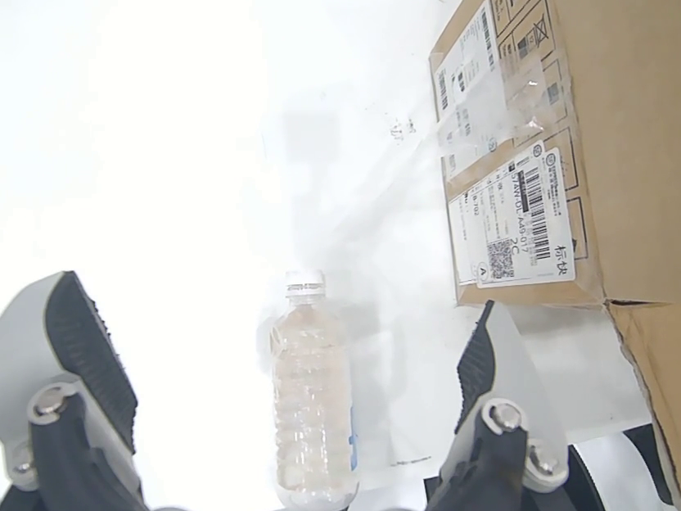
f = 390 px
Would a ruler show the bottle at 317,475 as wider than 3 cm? Yes.
